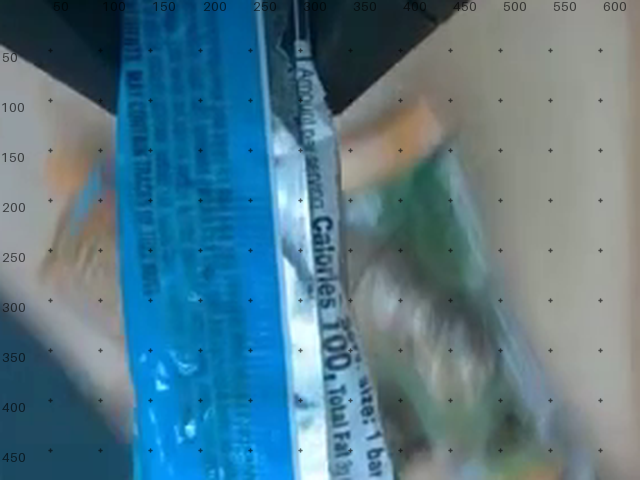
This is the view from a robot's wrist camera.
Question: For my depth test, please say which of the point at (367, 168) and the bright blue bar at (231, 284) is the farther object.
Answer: The point at (367, 168).

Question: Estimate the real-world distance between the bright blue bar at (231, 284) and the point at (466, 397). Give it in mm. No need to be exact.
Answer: 105 mm.

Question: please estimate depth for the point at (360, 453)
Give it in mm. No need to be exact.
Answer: 92 mm.

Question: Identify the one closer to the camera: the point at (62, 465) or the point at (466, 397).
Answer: The point at (466, 397).

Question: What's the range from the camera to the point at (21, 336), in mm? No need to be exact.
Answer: 230 mm.

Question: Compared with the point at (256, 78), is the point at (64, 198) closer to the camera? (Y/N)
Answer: N.

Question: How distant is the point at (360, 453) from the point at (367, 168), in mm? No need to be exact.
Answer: 84 mm.

